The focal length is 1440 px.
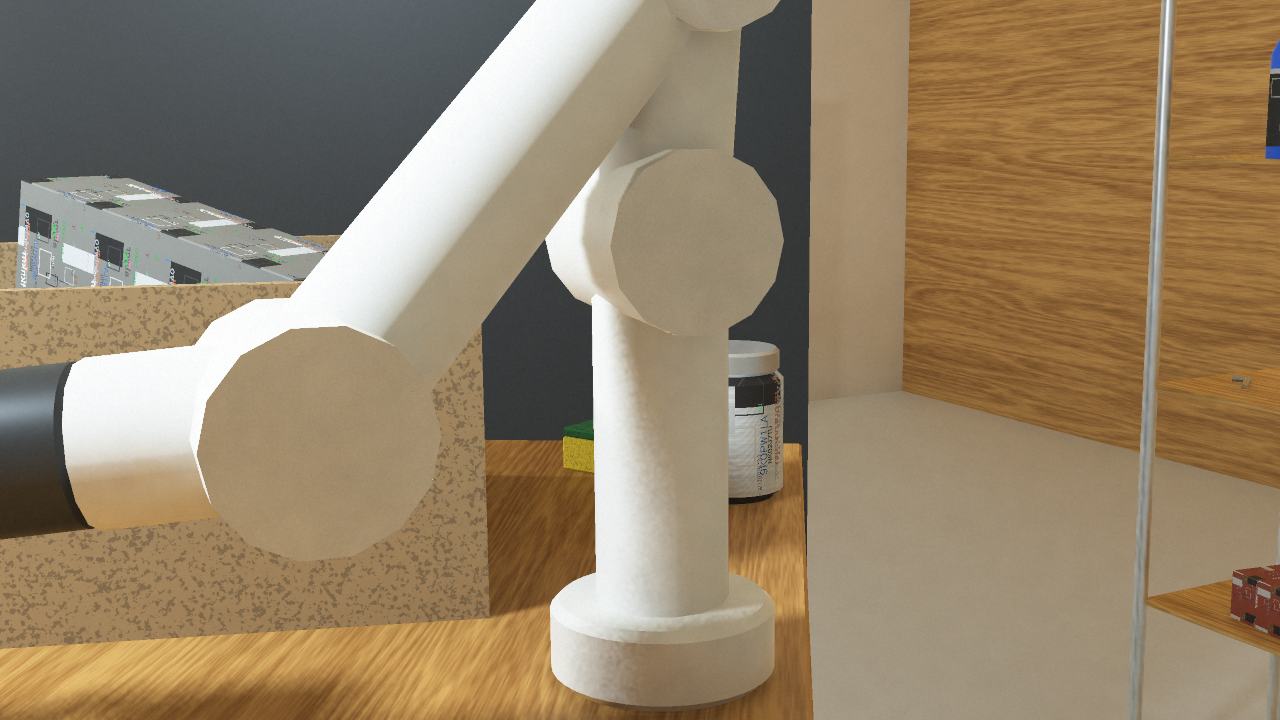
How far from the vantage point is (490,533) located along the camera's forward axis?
0.864 m

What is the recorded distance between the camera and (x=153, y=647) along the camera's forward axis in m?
0.681

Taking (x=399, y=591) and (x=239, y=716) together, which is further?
(x=399, y=591)

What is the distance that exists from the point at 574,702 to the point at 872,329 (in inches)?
181.85

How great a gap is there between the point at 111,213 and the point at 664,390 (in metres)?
0.335

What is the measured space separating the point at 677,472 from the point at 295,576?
0.214 meters

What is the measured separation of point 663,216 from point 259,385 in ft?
0.625

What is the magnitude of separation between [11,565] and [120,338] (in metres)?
0.120

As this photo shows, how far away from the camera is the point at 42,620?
682 millimetres

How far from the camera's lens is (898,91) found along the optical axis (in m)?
5.048

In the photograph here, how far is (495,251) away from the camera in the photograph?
50.6 centimetres

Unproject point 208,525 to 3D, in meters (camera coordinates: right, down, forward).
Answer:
(-0.206, 0.079, 0.687)

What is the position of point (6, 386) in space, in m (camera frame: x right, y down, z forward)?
(-0.206, 0.009, 0.467)

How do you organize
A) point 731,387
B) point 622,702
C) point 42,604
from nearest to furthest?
point 622,702 → point 42,604 → point 731,387

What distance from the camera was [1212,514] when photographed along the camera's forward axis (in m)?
3.572

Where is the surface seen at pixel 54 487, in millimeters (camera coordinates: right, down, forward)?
(-187, 41, 460)

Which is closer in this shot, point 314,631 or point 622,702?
point 622,702

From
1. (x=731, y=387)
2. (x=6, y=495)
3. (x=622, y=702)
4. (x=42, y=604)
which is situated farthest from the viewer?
(x=731, y=387)

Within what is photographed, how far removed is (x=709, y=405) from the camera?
60.5 cm

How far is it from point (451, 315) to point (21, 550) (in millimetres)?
307

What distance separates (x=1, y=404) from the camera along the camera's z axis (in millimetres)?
461

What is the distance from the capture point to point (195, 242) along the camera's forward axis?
0.718 metres

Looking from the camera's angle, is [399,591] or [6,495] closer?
[6,495]
